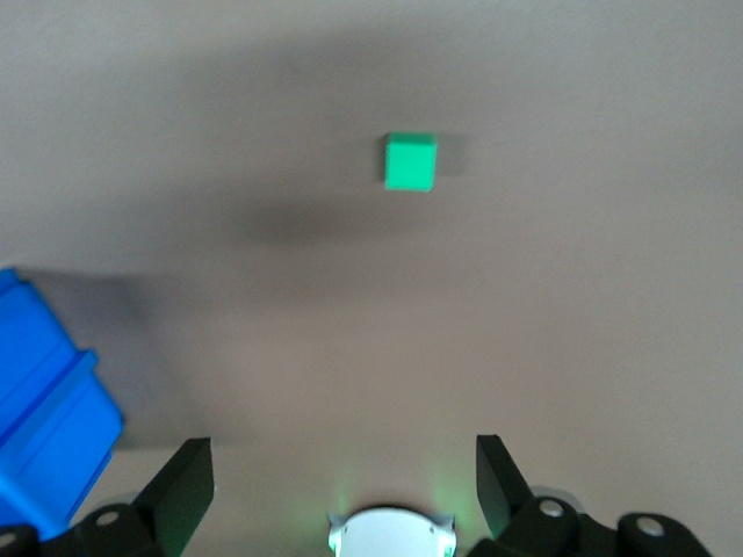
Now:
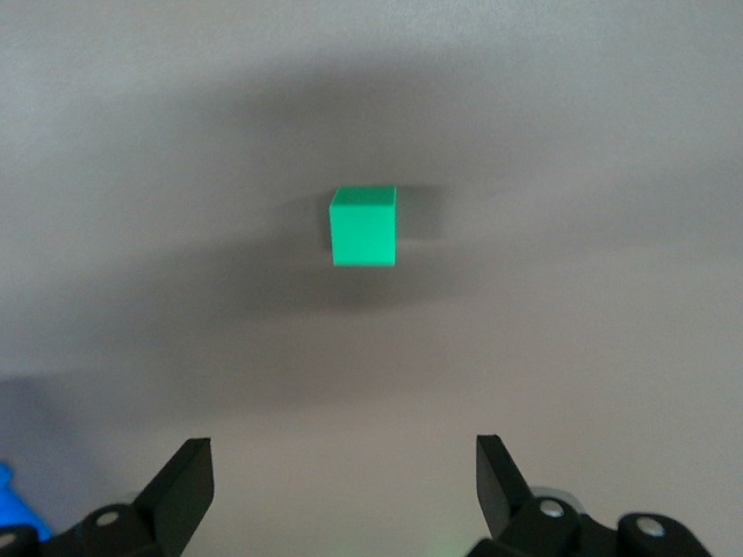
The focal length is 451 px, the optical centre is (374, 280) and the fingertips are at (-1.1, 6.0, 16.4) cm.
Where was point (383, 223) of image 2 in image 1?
[427, 159]
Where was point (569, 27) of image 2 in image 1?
[569, 22]
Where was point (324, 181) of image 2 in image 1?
[380, 127]
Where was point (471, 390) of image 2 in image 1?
[474, 304]
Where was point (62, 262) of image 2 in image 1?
[162, 181]
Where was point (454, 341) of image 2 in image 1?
[465, 259]
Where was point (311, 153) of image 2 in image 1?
[373, 104]
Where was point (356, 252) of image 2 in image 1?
[405, 179]
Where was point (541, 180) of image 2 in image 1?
[544, 135]
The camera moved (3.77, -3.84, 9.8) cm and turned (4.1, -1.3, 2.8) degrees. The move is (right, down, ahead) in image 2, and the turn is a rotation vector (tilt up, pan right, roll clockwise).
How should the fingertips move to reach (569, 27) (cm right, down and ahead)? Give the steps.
Same point in image 1: (569, 22)
Lens distortion: small, but the point shifts too little to triangulate reliably
Depth ~ 22.1 cm
Right of the camera ~ 9.7 cm
Down from the camera ~ -12.6 cm
Offset = (right, down, depth) - fingertips = (9.7, -12.6, 22.1) - (-1.1, 6.0, 16.4) = (10.8, -18.6, 5.7) cm
Between the fingers? no
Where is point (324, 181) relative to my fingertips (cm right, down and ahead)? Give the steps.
Same point in image 1: (380, 127)
Lens distortion: small
Corrected for the turn = (380, 127) rotated by (-4.1, 1.3, -2.8) degrees = (383, 162)
Disparity in x = 383 - 324 = 59 px
Pixels from centre = 383 - 374 = 9 px
Depth = (focal length * move right - pixels from centre * move ahead) / disparity = (451 * 3.77 - 9 * 9.8) / 59 = (1700.27 - 88.2) / 59 = 1612.07 / 59 = 27.3 cm
Right of the camera = (x - centre x) * depth / focal length = (324 - 374) * 27.3 / 451 = -3.0 cm
Down from the camera = (y - centre y) * depth / focal length = (181 - 280) * 27.3 / 451 = -6.0 cm
Offset = (right, down, depth) - fingertips = (-3.0, -6.0, 27.3) - (-1.1, 6.0, 16.4) = (-1.9, -12.0, 10.9) cm
Between the fingers? no
